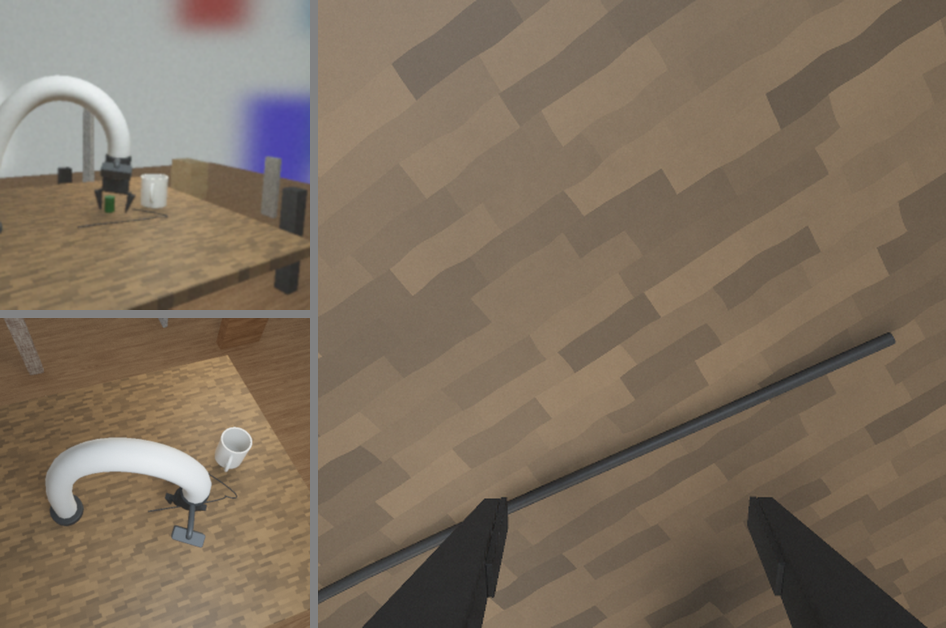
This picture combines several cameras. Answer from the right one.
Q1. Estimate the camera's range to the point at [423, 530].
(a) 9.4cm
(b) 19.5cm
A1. b

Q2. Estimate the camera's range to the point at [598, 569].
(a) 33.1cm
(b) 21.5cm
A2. b

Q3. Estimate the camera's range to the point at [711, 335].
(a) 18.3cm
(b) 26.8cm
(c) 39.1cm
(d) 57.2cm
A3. a

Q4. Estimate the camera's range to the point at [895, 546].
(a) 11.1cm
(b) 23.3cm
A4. b

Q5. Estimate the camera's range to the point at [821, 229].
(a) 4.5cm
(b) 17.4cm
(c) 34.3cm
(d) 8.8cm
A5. b

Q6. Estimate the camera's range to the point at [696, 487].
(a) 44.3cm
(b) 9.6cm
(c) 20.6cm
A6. c

